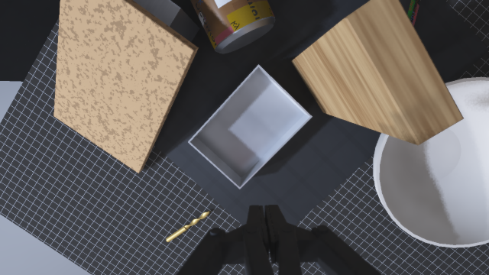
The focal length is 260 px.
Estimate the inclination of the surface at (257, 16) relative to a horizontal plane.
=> Approx. 29 deg.
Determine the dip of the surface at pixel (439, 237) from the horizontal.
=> Approx. 78 deg.
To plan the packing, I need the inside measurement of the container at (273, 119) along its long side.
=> Approx. 10.7 cm.
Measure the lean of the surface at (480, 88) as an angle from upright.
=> Approx. 23 deg.
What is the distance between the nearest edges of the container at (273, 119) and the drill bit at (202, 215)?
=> Approx. 5.8 cm.
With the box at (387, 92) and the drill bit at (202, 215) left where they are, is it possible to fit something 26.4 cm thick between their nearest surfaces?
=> No.
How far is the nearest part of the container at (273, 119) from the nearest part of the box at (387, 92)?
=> Approx. 1.7 cm.
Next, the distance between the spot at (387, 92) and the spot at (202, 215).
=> Approx. 26.6 cm.
